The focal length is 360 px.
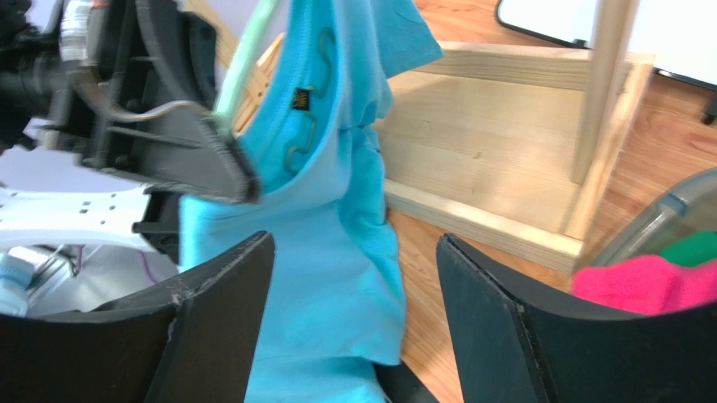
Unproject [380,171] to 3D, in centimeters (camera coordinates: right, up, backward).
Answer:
(3.0, 3.2, -40.8)

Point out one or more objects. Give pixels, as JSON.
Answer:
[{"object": "turquoise t-shirt", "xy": [336, 252]}]

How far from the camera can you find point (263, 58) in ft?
2.153

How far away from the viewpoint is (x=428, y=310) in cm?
37.7

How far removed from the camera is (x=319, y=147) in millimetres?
254

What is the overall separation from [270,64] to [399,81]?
0.834 ft

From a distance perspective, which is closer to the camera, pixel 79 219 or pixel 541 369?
pixel 541 369

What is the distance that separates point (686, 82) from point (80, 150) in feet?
1.705

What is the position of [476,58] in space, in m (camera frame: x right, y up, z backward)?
(0.159, 0.184, -0.465)

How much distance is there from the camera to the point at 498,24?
1.769 feet

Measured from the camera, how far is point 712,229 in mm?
263

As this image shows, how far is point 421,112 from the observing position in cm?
50.6

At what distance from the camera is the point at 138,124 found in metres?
0.186

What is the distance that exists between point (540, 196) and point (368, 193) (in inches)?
7.26

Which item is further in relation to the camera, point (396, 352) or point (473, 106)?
point (473, 106)

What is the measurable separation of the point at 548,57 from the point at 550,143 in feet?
0.323

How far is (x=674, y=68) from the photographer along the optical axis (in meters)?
0.368

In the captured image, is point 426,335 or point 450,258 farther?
point 426,335
